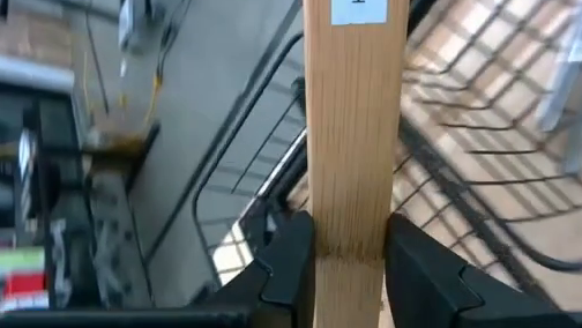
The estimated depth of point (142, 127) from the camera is 3.24 metres.
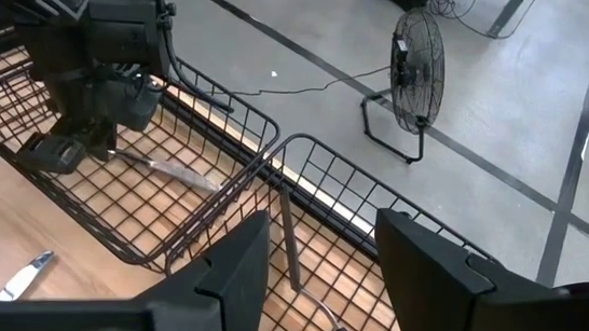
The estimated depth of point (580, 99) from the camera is 2.31 metres.
